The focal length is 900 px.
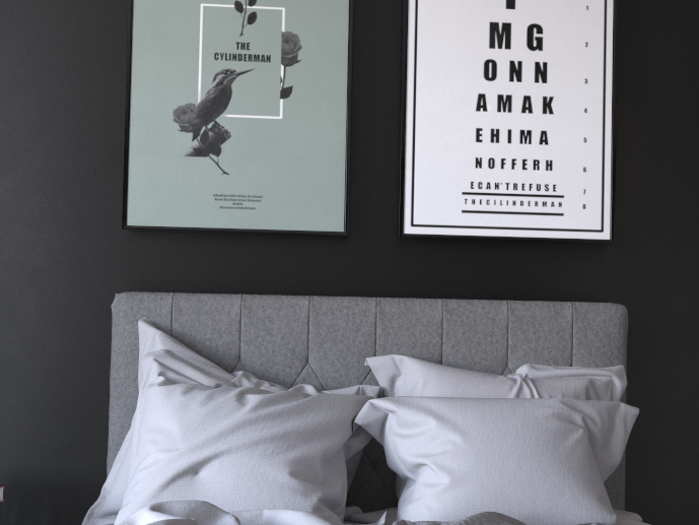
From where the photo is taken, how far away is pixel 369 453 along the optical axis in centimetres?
304

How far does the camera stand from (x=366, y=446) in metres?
3.04

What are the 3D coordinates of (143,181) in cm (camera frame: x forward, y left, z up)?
(322, 72, 28)

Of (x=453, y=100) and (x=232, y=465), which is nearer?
(x=232, y=465)

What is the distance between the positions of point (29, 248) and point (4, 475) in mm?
797

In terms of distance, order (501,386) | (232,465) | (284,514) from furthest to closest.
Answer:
(501,386), (232,465), (284,514)

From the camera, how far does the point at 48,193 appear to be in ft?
10.7

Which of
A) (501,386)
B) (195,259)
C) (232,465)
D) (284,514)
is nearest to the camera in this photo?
(284,514)

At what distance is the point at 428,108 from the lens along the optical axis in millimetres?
3257

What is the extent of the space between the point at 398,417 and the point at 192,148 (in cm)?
124

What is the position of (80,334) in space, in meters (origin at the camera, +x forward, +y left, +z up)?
(3.23, 0.94, -0.26)

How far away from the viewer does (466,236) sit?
3223 mm

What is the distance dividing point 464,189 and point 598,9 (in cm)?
83

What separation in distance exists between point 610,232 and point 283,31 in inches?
54.3

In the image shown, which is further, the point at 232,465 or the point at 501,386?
the point at 501,386

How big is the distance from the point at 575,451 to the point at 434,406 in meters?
0.43

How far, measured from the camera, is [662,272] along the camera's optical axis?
328 cm

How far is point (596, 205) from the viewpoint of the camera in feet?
10.6

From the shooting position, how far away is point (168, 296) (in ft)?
10.2

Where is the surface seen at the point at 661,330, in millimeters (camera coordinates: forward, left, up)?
(3268, -1161, -252)

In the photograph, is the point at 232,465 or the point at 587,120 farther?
the point at 587,120

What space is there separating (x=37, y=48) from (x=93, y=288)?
874 millimetres

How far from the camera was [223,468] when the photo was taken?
2.45m
